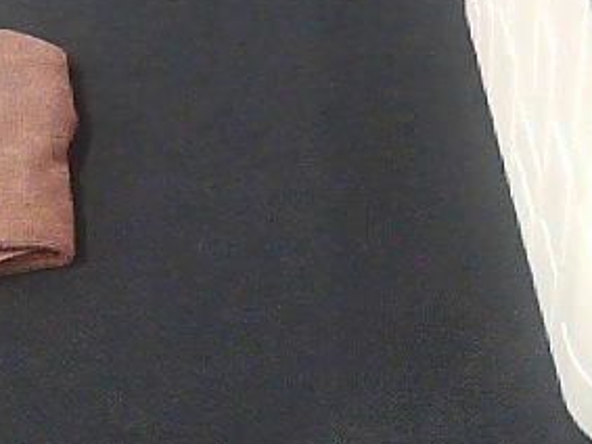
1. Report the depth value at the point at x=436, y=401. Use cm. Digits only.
41.7
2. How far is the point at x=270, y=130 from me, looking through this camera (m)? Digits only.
0.531
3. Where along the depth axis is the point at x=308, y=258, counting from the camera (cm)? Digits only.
47.2
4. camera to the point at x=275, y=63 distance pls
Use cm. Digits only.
56.8
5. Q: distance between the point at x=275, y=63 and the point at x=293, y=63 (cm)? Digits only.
1.0
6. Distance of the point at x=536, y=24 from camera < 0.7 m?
yep
